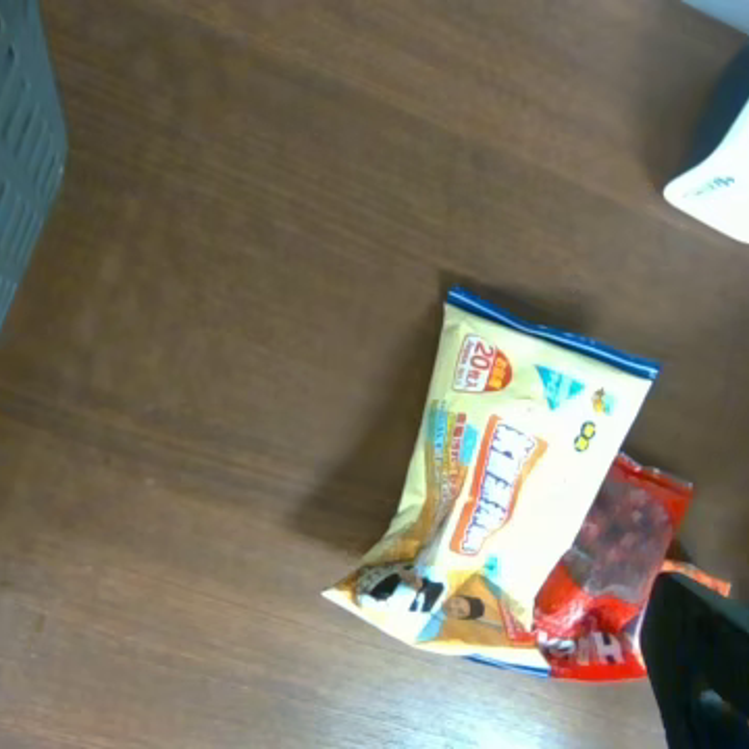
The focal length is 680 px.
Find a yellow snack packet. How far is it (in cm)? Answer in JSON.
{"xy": [537, 392], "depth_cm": 41.7}
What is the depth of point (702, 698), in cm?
7.8
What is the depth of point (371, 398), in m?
0.440
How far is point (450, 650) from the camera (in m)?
0.408
